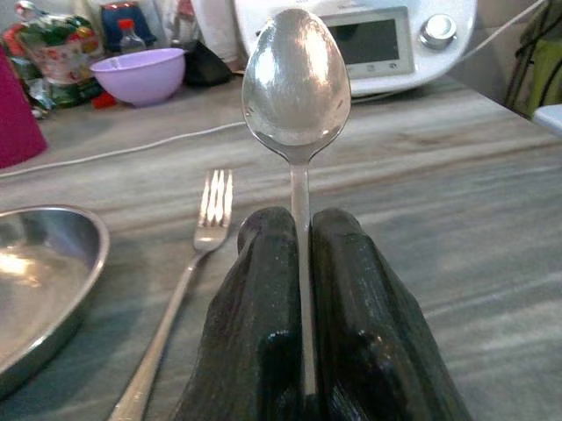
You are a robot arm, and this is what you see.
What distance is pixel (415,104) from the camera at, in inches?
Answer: 15.3 inches from the camera.
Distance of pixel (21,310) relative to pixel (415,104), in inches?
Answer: 15.1 inches or so.
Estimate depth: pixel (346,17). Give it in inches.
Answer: Maybe 15.8 inches.
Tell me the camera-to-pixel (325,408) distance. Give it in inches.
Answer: 2.6 inches or so.
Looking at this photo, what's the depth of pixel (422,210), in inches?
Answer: The camera is 8.9 inches from pixel (422,210).
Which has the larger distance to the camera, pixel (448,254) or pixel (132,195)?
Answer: It would be pixel (132,195).
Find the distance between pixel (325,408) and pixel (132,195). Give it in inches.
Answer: Roughly 10.6 inches in a straight line.
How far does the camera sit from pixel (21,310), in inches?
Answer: The camera is 7.5 inches from pixel (21,310).
